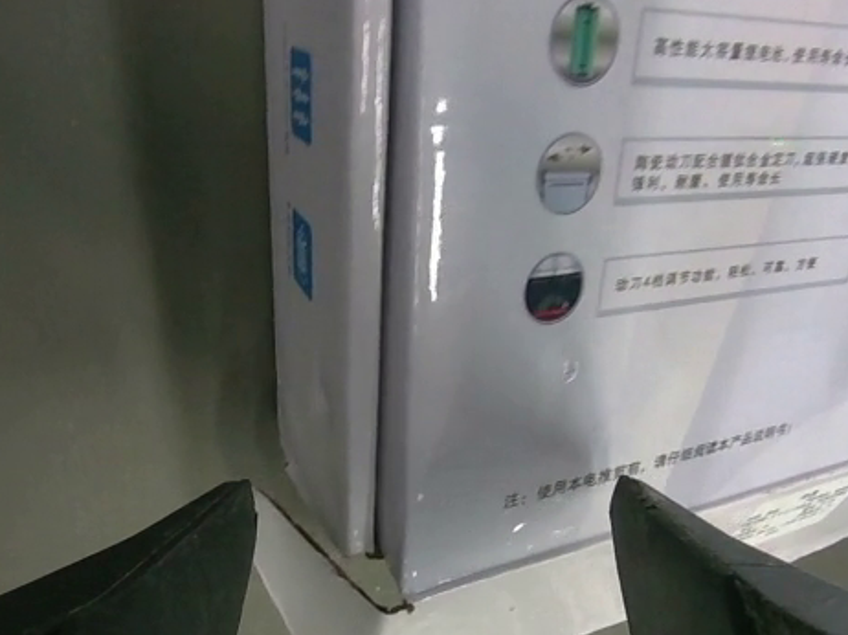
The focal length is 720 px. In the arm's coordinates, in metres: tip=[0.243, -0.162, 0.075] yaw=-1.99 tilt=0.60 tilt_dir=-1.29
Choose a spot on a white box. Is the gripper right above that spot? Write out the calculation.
White box: at (676, 177)
Going straight down, the gripper lands at: (430, 499)
Error right in the picture ≈ 0.046 m
Error up in the picture ≈ 0.062 m
Picture right, in the arm's axes = (cos(yaw), sin(yaw)) = (cos(-1.99), sin(-1.99)) = (-0.407, -0.913)
Picture up, in the arm's axes = (-sin(yaw), cos(yaw)) = (0.913, -0.407)
Move = error right × picture right + error up × picture up = 0.046 × (-0.407, -0.913) + 0.062 × (0.913, -0.407) = (0.038, -0.067) m
New position = tip + move = (0.243, -0.162) + (0.038, -0.067) = (0.281, -0.229) m
Length of the move = √(0.038² + (-0.067)²) = 0.077 m
Lined up (within 0.02 m)? 0.077 ≥ 0.02, so no
